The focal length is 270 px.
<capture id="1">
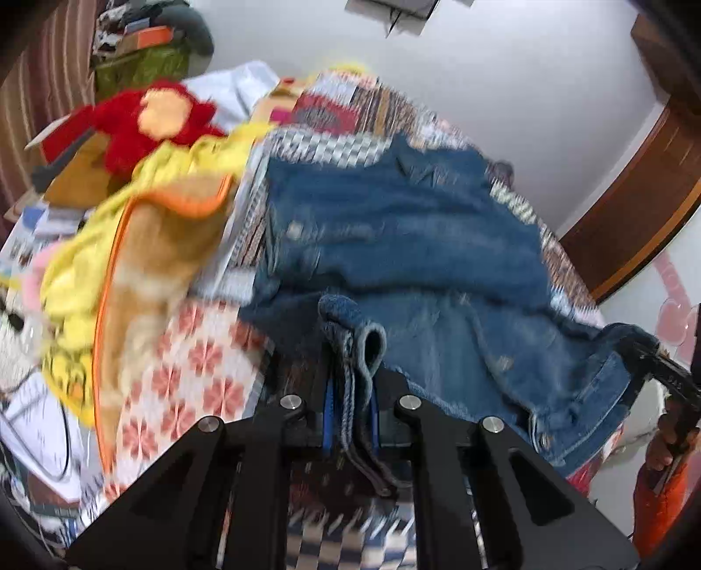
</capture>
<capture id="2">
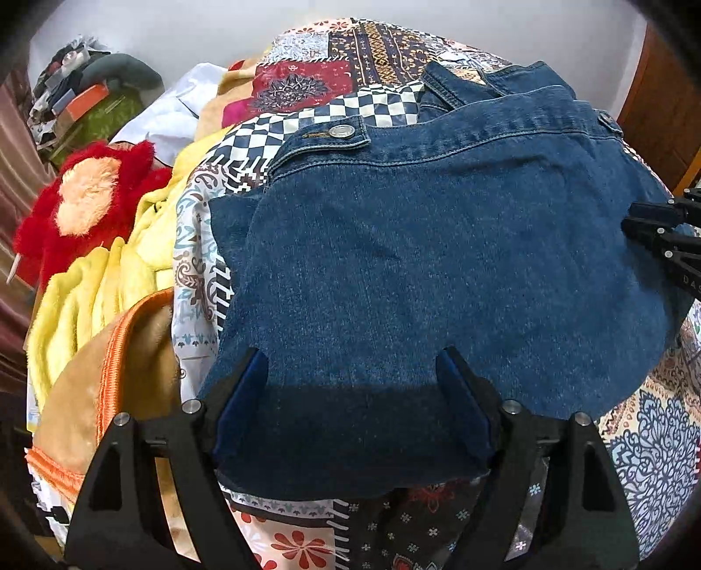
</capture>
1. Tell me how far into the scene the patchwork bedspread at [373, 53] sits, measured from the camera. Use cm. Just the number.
32.9
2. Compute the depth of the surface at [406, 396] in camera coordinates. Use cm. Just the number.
10.6
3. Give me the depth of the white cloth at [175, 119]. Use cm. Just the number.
42.8
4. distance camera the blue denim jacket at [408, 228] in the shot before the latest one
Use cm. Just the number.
32.8
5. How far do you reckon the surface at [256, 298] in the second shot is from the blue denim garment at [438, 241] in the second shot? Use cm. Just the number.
9.7
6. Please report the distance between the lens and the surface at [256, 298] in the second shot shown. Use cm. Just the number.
12.9
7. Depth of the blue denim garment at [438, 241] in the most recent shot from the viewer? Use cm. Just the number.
13.1
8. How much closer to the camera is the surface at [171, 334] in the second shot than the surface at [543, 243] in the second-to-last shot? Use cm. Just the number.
37.9
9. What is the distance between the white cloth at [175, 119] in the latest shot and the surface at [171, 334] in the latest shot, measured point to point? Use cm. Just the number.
57.5
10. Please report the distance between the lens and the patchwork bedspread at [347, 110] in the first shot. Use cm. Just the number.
55.9
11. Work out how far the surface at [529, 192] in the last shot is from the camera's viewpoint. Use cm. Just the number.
13.1
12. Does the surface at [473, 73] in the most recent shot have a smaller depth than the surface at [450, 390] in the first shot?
no
